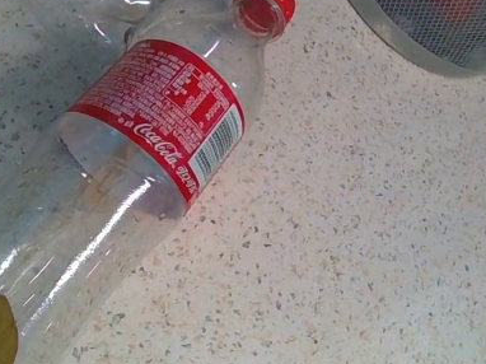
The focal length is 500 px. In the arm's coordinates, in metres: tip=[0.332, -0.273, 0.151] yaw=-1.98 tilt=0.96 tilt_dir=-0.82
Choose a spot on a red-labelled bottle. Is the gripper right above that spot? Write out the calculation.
Red-labelled bottle: at (157, 111)
Where the gripper would land: (95, 332)
Error right in the image ~ -0.002 m
Error up in the image ~ 0.074 m
Image right, in the arm's axes = (cos(yaw), sin(yaw)) = (cos(-1.98), sin(-1.98)) = (-0.398, -0.917)
Image up, in the arm's axes = (-sin(yaw), cos(yaw)) = (0.917, -0.398)
Move = error right * image right + error up * image up = -0.002 * (-0.398, -0.917) + 0.074 * (0.917, -0.398) = (0.069, -0.028) m
Goal = tip + move = (0.332, -0.273) + (0.069, -0.028) = (0.401, -0.301) m
Length of the move = sqrt(0.069**2 + (-0.028)**2) = 0.074 m
Lined up (within 0.02 m)? 0.074 >= 0.02, so no
